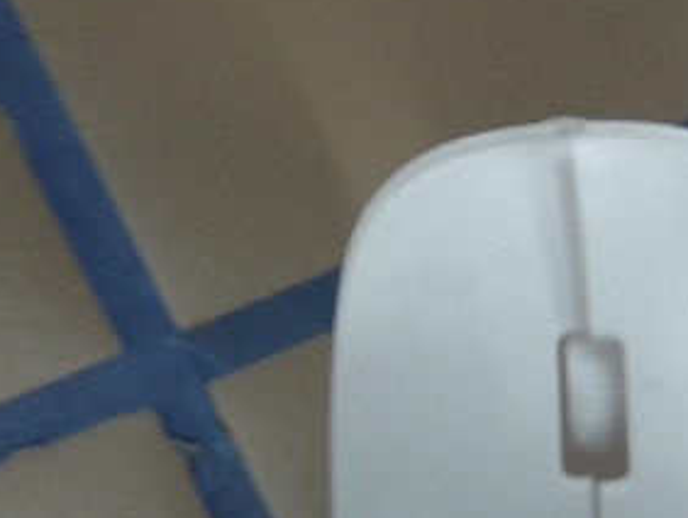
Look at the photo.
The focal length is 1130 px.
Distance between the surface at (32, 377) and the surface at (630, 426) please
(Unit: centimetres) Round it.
12 cm
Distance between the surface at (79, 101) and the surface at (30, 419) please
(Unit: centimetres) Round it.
6 cm
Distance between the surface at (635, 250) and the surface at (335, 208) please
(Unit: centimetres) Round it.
8 cm
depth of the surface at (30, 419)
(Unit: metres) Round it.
0.20 m
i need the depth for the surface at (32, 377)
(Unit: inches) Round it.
8 in
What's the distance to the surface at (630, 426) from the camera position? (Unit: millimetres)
122 mm
